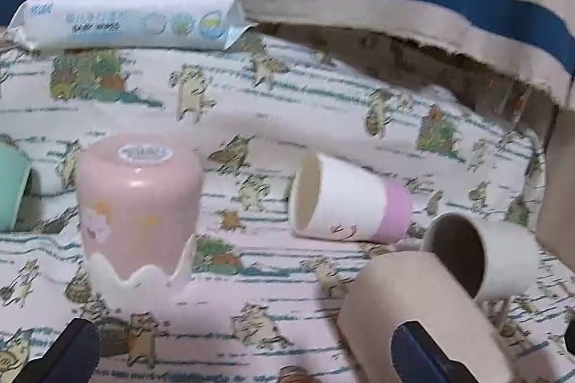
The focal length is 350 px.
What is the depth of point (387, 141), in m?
0.355
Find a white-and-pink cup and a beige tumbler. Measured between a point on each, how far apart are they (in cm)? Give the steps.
White-and-pink cup: pixel (346, 206), depth ≈ 29.0 cm
Beige tumbler: pixel (425, 294), depth ≈ 16.8 cm
Difference across the image ≈ 5.5 cm
Depth difference = 29.0 − 16.8 = 12.2 cm
Total distance = √(difference across the image² + depth difference²) = √(5.5² + 12.2²) = 13.4 cm
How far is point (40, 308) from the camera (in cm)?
19.1
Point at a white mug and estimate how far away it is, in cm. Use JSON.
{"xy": [486, 260], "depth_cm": 21.3}
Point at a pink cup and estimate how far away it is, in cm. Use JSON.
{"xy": [138, 217], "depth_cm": 18.7}
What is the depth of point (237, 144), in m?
0.328
